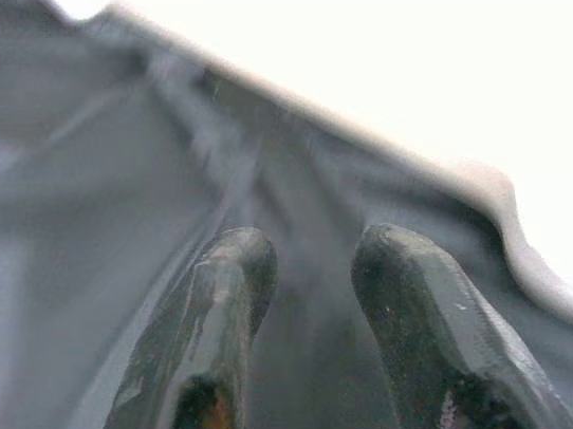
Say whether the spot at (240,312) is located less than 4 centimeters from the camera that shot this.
No.

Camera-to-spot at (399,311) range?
7.7 centimeters.

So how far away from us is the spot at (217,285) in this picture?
6.9 centimeters.

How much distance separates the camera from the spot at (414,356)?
6.9 centimeters.

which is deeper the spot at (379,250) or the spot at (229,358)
The spot at (379,250).

